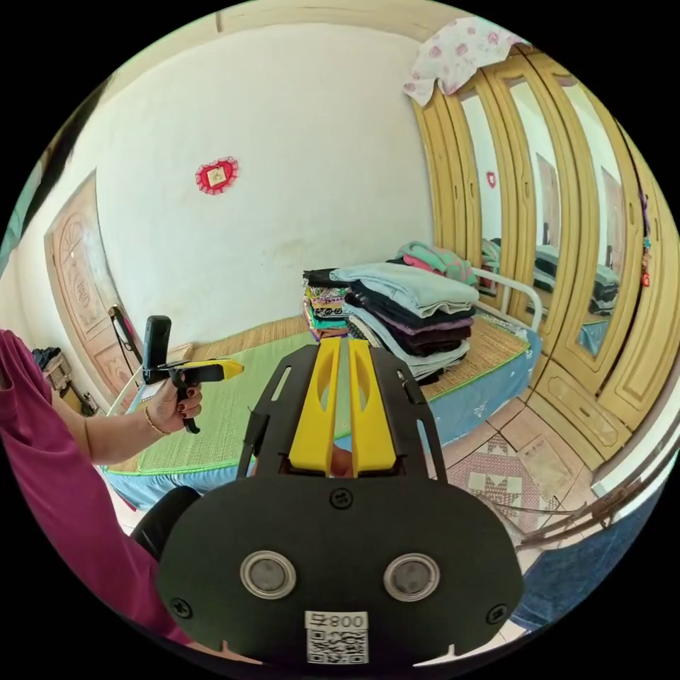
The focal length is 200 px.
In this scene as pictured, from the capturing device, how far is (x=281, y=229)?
117.8 cm

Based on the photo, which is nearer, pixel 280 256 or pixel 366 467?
pixel 366 467

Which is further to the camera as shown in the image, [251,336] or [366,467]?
[251,336]

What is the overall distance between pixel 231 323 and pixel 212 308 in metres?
0.192

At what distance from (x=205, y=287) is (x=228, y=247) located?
34.3 centimetres

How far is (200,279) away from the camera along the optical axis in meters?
1.185

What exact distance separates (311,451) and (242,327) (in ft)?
5.273

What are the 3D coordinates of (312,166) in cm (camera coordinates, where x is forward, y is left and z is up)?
(99.3, 19.8, 118.3)

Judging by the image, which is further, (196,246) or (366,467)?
(196,246)

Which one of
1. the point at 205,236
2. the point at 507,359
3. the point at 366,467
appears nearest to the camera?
the point at 366,467

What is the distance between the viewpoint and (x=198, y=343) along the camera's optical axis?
1.399 meters

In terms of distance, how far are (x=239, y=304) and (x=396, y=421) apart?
5.089 ft

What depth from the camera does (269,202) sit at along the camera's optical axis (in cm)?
106.0

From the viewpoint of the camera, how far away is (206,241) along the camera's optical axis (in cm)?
107.0

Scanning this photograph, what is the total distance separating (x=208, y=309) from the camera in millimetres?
1310

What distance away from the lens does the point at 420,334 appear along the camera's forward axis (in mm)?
554

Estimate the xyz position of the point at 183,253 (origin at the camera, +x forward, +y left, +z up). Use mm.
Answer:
(1049, 1125, 645)

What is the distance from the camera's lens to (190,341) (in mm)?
1375

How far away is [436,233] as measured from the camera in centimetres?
126.9

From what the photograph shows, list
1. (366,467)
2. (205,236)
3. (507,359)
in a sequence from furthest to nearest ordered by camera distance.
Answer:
(205,236)
(507,359)
(366,467)

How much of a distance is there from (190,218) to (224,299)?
2.154ft

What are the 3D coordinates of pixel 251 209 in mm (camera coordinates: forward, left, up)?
(1054, 601, 892)

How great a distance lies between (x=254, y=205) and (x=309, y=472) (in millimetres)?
1487
